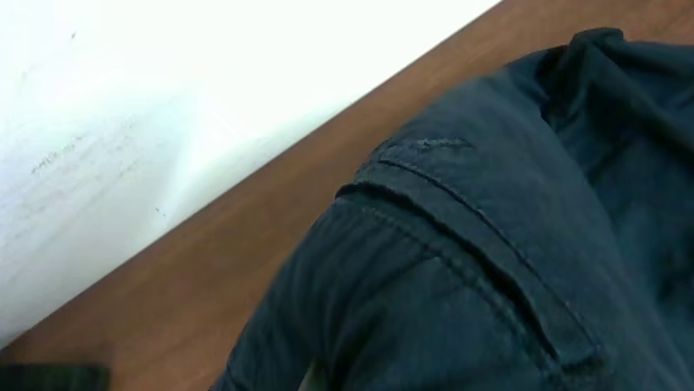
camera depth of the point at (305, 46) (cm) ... 36.8
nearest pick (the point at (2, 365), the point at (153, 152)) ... point at (153, 152)
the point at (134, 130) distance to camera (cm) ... 35.8
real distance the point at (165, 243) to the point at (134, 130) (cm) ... 14.4
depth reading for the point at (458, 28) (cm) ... 42.3
